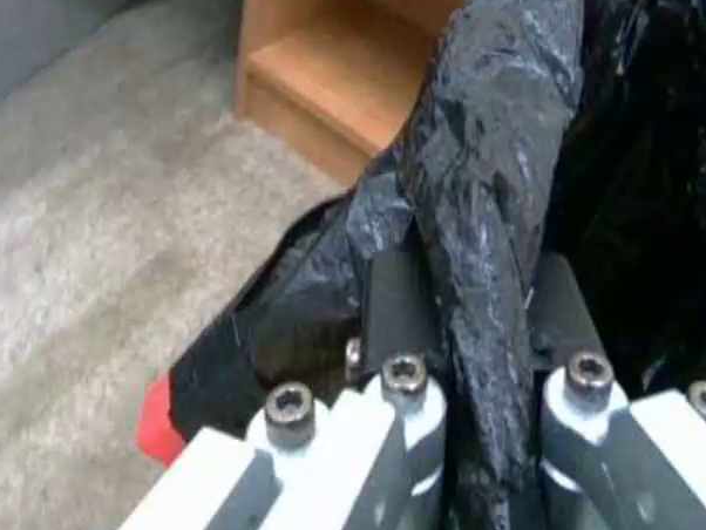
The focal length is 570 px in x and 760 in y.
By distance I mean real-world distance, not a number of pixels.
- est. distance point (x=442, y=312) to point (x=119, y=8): 820 mm
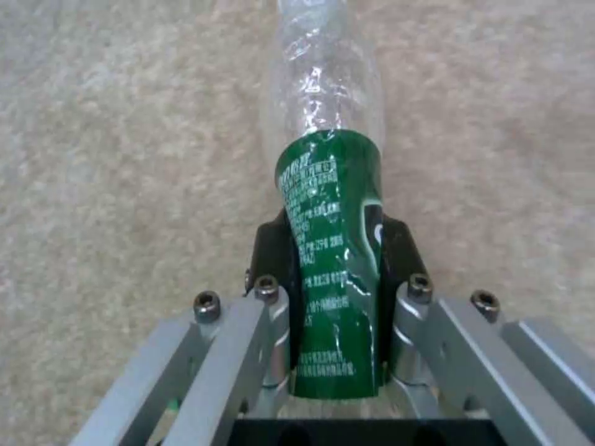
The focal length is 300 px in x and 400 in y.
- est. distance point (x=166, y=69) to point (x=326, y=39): 117 mm
